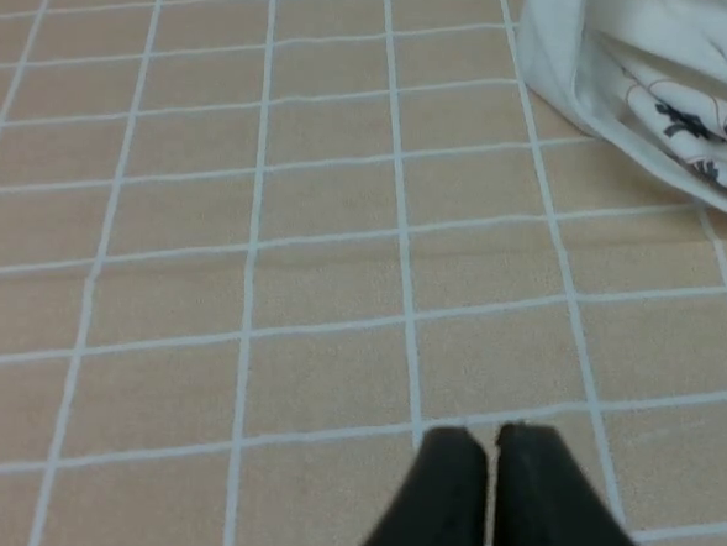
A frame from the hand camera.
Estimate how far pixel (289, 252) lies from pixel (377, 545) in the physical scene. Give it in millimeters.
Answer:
roughly 260mm
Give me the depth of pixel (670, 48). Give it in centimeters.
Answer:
roughly 32.3cm
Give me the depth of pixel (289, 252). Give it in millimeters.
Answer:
roughly 349mm
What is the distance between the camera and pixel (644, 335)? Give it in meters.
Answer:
roughly 0.307m
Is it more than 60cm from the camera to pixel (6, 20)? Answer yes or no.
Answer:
no
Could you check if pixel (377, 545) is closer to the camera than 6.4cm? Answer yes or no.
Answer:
no
